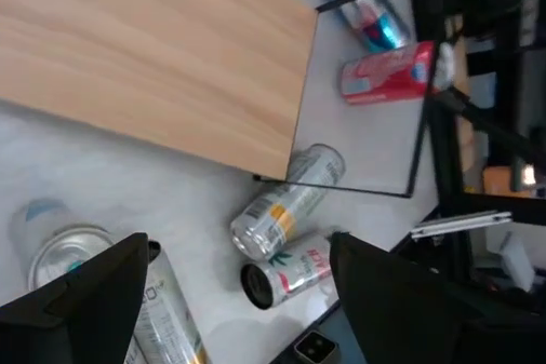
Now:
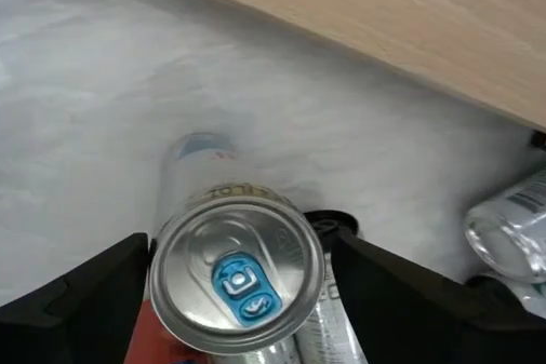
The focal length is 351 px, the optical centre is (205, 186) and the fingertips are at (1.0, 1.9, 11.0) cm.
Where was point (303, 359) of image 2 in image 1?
[143, 352]
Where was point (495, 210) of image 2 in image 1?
[241, 221]
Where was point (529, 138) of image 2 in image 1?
[252, 176]
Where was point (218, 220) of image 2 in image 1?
[62, 246]
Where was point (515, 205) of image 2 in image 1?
[249, 217]
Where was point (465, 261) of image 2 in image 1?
[238, 256]
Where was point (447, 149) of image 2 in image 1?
[209, 189]
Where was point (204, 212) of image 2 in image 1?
[52, 244]
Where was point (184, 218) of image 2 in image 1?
[43, 249]
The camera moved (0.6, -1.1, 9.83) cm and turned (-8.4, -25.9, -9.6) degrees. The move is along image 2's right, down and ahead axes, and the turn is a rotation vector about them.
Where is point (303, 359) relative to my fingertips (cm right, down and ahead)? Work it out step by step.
Same point in image 1: (143, 352)
Lens distortion: small
Without the rotation = (143, 352) rotated by (8.4, 25.9, 9.6) degrees = (281, 295)
Parallax in y = 295 − 359 = -64 px
Pixels from centre = 295 − 186 = 109 px
Depth = (focal length × move down − pixels from centre × move ahead) / parallax = (351 × (-1.1) − 109 × 9.83) / (-64) = (-386.1 − 1071.47) / (-64) = -1457.57 / (-64) = 22.8 cm
Right of the camera ≈ 6.4 cm
Down from the camera ≈ 11.4 cm
From the fingertips = (right, down, depth) − fingertips = (6.4, 11.4, 22.8) − (1.0, 1.9, 11.0) = (5.4, 9.5, 11.8) cm
Between the fingers? no
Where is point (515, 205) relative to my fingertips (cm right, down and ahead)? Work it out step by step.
Same point in image 1: (249, 217)
Lens distortion: small
Without the rotation = (249, 217) rotated by (8.4, 25.9, 9.6) degrees = (429, 189)
Parallax in x = 429 − 515 = -86 px
Pixels from centre = 429 − 205 = 224 px
Depth = (focal length × move right − pixels from centre × move ahead) / parallax = (351 × 0.6 − 224 × 9.83) / (-86) = (210.6 − 2201.92) / (-86) = -1991.32 / (-86) = 23.2 cm
Right of the camera ≈ 20.8 cm
Down from the camera ≈ 1.3 cm
From the fingertips = (right, down, depth) − fingertips = (20.8, 1.3, 23.2) − (1.0, 1.9, 11.0) = (19.8, -0.6, 12.2) cm
Between the fingers? no
